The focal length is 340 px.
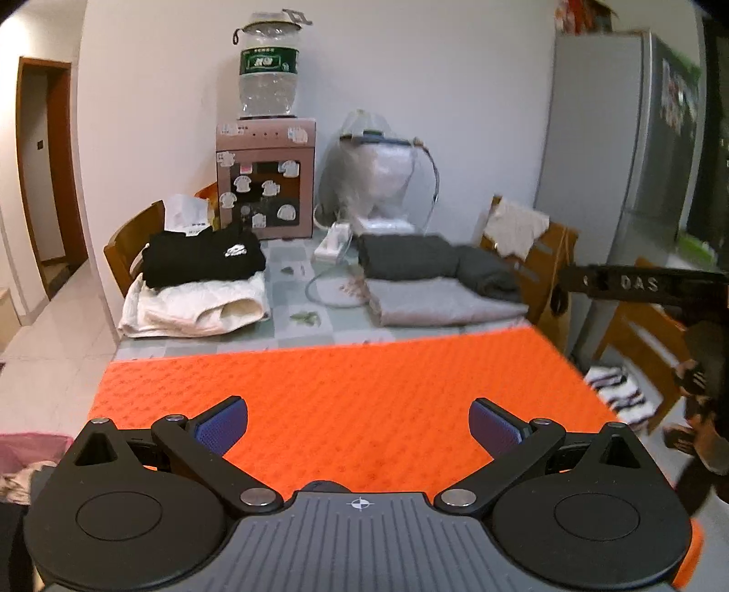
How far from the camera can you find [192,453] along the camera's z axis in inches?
2.80

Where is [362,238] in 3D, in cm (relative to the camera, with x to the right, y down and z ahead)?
(0.5, -16.4, 70.3)

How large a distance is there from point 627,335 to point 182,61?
1.680m

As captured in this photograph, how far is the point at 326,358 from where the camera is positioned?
515mm

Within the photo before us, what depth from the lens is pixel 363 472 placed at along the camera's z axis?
348mm

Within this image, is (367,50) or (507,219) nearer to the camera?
(367,50)

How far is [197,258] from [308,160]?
0.443 meters

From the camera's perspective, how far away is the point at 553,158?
3.801 feet

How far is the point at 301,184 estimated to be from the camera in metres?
0.863

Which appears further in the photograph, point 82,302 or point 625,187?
point 82,302

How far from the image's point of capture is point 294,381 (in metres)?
0.465

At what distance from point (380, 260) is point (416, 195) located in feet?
2.125

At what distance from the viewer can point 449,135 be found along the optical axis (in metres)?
1.092

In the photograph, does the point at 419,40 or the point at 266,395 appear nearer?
the point at 266,395

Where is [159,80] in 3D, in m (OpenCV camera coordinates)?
(-0.630, -0.740, 0.736)

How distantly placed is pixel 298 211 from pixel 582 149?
110.1 centimetres

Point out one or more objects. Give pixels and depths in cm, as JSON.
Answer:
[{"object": "black garment", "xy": [202, 262], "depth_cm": 55.4}, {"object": "bottle", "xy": [269, 68], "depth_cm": 69.5}, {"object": "dark grey roll", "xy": [490, 278], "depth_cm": 64.1}, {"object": "orange mat", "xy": [346, 386], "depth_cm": 46.6}]

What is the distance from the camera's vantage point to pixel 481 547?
0.044 m
